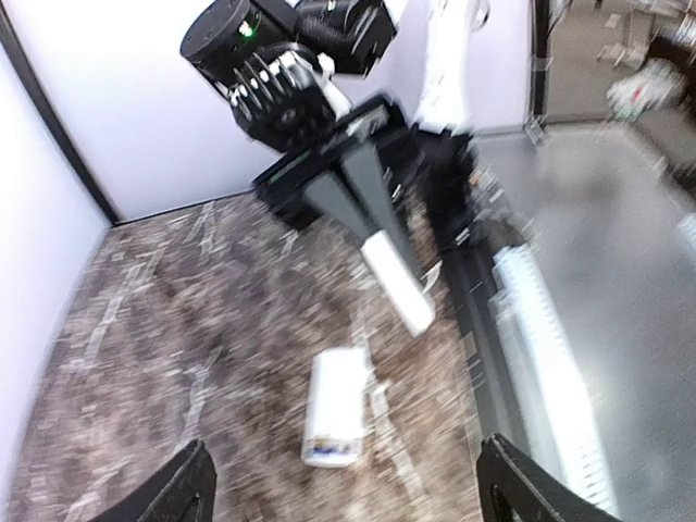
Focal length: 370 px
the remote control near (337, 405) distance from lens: 381 millimetres.
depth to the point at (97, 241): 771 millimetres.
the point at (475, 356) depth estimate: 401 millimetres.
